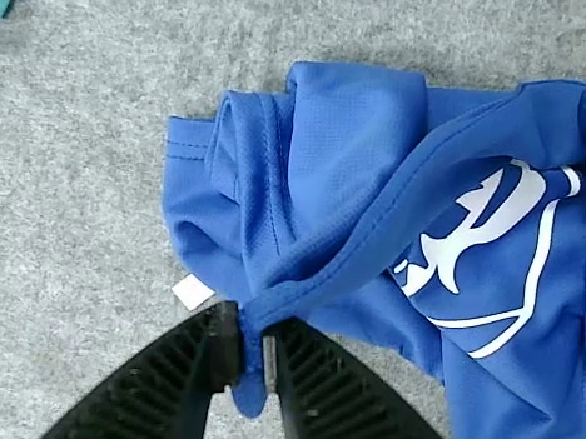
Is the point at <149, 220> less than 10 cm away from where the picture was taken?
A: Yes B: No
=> B
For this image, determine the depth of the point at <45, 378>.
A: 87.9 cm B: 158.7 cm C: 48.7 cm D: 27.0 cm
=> D
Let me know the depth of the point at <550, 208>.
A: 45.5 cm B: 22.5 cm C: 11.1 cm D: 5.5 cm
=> B
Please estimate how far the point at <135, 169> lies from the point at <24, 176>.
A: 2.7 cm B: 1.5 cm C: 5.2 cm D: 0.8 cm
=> C
